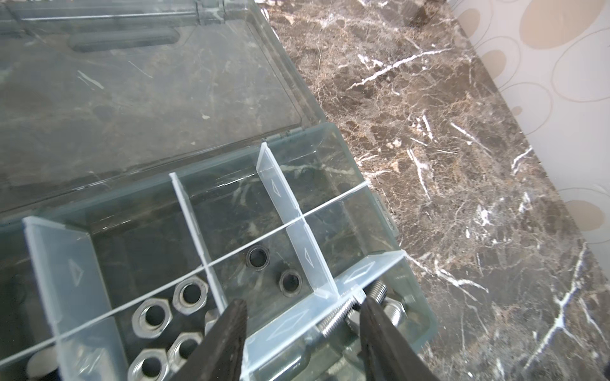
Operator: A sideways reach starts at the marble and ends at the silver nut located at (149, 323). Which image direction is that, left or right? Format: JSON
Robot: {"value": "left"}
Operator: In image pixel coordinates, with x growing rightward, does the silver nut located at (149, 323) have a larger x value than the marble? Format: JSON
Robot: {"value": "no"}
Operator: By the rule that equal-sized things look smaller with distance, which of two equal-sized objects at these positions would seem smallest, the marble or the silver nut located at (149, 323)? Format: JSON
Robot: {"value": "the marble"}
